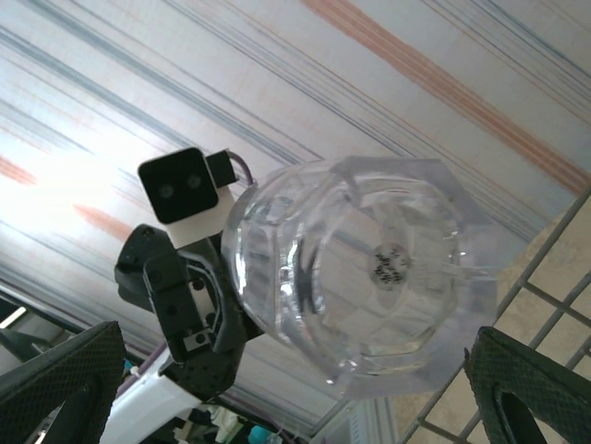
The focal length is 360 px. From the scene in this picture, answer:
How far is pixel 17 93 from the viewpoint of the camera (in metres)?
0.607

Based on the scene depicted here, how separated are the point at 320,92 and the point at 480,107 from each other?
24.7 centimetres

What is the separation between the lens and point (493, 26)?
0.511 m

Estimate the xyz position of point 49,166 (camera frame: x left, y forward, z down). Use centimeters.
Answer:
(44.5, 65.8, -9.6)

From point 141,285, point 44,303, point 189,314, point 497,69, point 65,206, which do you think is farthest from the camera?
point 44,303

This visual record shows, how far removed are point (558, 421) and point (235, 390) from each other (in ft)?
2.851

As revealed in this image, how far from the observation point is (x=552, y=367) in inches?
2.83

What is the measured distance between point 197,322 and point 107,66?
0.527 meters

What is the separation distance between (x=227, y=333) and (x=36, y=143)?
2.097 feet

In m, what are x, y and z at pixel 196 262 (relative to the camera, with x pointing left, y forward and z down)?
(0.056, 0.209, 0.024)

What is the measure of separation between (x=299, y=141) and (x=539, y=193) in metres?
0.408

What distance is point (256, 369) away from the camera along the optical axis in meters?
0.819

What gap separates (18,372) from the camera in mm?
65

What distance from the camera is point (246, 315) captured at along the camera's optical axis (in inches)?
7.91

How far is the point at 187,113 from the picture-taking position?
1.961ft

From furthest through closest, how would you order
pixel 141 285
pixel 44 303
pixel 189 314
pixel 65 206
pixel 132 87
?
pixel 44 303 → pixel 65 206 → pixel 132 87 → pixel 141 285 → pixel 189 314

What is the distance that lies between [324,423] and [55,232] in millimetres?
712

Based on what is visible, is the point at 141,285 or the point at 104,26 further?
the point at 104,26

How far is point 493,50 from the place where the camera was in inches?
20.56

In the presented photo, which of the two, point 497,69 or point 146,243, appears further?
point 497,69

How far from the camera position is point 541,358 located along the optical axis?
0.075 metres

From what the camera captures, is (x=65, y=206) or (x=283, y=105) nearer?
(x=283, y=105)

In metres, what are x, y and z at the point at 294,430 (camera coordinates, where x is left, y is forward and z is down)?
(-0.002, 0.839, 0.488)
